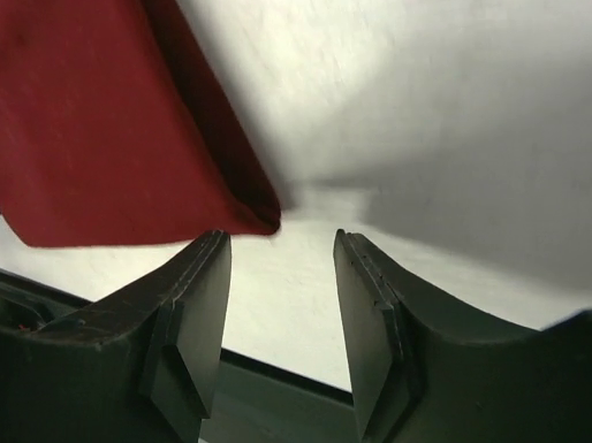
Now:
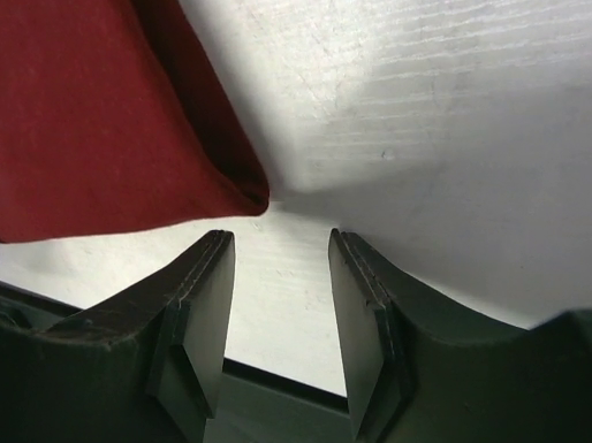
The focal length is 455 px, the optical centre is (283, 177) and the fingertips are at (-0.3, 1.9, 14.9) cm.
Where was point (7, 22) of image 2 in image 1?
[49, 63]
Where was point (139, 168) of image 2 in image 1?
[170, 191]
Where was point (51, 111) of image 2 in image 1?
[90, 137]
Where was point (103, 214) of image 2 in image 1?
[134, 228]
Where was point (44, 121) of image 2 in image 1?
[80, 148]
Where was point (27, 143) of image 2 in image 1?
[63, 165]
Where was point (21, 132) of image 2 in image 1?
[58, 156]
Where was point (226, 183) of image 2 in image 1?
[243, 207]
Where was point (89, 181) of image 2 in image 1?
[123, 200]
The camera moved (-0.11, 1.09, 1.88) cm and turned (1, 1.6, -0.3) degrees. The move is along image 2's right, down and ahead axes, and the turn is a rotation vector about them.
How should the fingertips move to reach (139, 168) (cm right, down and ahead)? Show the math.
Same point in image 1: (170, 191)
Lens distortion: small
Without the rotation = (170, 191) rotated by (-1, -1.6, 0.3) degrees = (156, 198)
Parallax in y = 198 - 168 = 30 px
Pixels from centre = 198 - 177 = 21 px
Depth = (focal length * move down - pixels from centre * move ahead) / parallax = (455 * 1.09 - 21 * 1.88) / 30 = (495.95 - 39.48) / 30 = 456.47 / 30 = 15.2 cm
Right of the camera = (x - centre x) * depth / focal length = (139 - 283) * 15.2 / 455 = -4.8 cm
Down from the camera = (y - centre y) * depth / focal length = (168 - 177) * 15.2 / 455 = -0.3 cm
From the fingertips = (right, down, depth) - fingertips = (-4.8, -0.3, 15.2) - (-0.3, 1.9, 14.9) = (-4.5, -2.2, 0.3) cm
Would the fingertips close on that exact spot? no
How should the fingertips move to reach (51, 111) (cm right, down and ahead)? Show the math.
Same point in image 1: (90, 137)
Lens distortion: small
Without the rotation = (90, 137) rotated by (-1, -1.6, 0.3) degrees = (75, 143)
Parallax in y = 143 - 111 = 32 px
Pixels from centre = 143 - 177 = -34 px
Depth = (focal length * move down - pixels from centre * move ahead) / parallax = (455 * 1.09 - (-34) * 1.88) / 32 = (495.95 - (-63.92)) / 32 = 559.87 / 32 = 17.5 cm
Right of the camera = (x - centre x) * depth / focal length = (51 - 283) * 17.5 / 455 = -8.9 cm
Down from the camera = (y - centre y) * depth / focal length = (111 - 177) * 17.5 / 455 = -2.5 cm
From the fingertips = (right, down, depth) - fingertips = (-8.9, -2.5, 17.5) - (-0.3, 1.9, 14.9) = (-8.6, -4.4, 2.6) cm
Would the fingertips close on that exact spot? no
